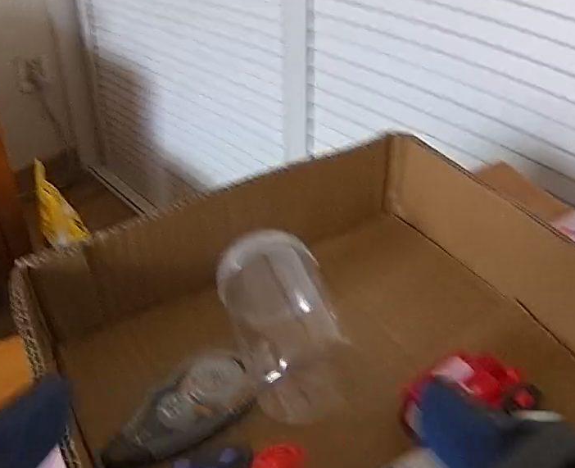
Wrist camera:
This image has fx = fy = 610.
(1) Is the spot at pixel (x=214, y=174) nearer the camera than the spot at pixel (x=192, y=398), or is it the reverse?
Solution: The spot at pixel (x=192, y=398)
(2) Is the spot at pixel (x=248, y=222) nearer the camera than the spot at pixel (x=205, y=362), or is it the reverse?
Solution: The spot at pixel (x=205, y=362)
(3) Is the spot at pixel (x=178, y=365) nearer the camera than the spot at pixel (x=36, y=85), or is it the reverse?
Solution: The spot at pixel (x=178, y=365)
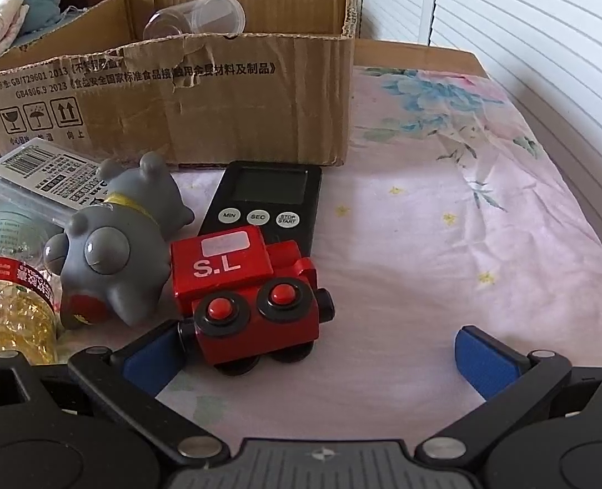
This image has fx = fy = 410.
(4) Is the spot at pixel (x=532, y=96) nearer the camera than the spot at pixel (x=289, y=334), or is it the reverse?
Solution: The spot at pixel (x=289, y=334)
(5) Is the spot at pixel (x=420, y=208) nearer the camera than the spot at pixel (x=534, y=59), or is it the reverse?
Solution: The spot at pixel (x=420, y=208)
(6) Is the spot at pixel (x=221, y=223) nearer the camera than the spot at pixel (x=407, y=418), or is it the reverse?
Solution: The spot at pixel (x=407, y=418)
